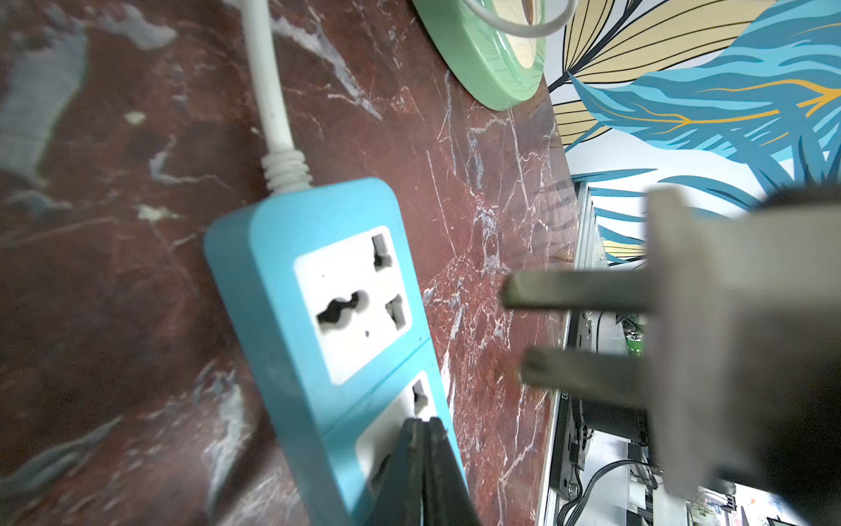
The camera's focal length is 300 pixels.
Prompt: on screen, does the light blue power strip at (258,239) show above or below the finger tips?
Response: Above.

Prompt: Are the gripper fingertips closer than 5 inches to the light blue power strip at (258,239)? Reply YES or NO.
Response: YES.

